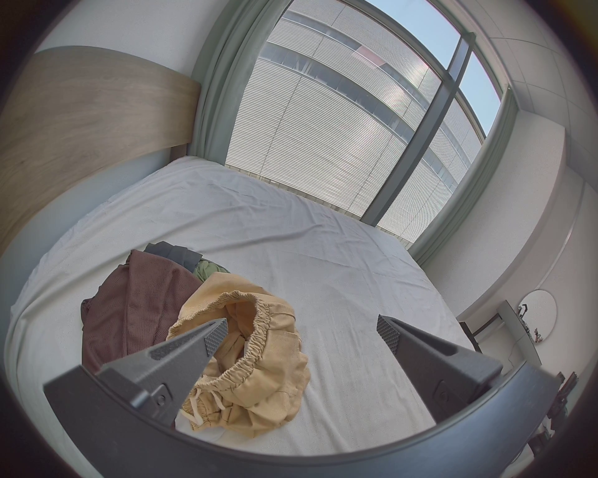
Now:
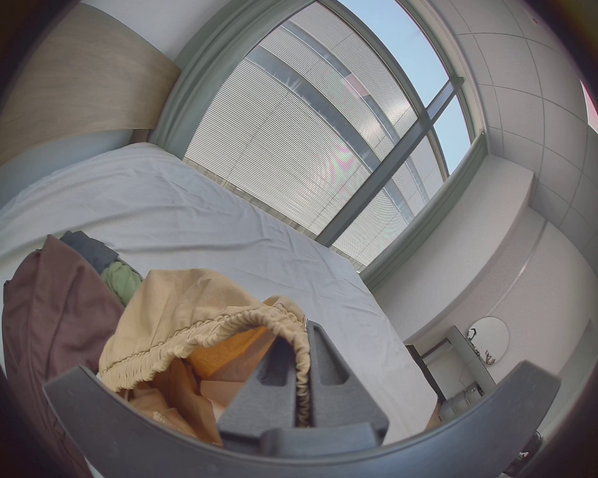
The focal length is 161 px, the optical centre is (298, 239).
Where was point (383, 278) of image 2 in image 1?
[432, 252]
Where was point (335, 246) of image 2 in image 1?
[380, 224]
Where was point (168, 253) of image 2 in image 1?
[240, 248]
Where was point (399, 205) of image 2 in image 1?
[440, 173]
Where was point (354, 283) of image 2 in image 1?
[404, 259]
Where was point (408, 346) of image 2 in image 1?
[460, 322]
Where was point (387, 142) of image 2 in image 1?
[415, 107]
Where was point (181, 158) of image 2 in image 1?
[223, 163]
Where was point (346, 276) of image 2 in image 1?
[395, 253]
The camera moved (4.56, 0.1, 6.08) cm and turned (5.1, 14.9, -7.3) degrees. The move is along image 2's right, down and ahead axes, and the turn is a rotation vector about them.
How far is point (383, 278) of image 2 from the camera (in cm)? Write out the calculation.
Same point in image 1: (432, 252)
Lens distortion: too large to triangulate
Depth ≈ 184.0 cm
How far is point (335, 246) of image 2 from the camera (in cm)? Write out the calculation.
Same point in image 1: (380, 224)
Lens distortion: too large to triangulate
Depth ≈ 158.9 cm
